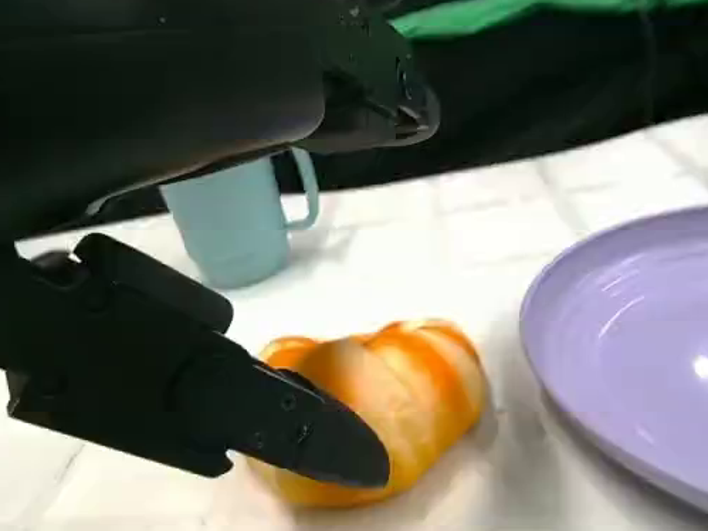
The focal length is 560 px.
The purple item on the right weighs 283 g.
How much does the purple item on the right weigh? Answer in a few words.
283 g
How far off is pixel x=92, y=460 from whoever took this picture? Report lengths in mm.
258
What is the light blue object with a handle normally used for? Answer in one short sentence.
It is used for drinking hot or cold drinks.
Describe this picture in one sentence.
A black gripper reaches towards a piece of bread that looks like a croissant on a white surface, with a light blue mug behind it and a purple plate to the right.
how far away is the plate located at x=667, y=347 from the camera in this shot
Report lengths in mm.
240
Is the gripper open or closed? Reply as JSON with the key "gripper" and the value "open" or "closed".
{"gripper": "open"}
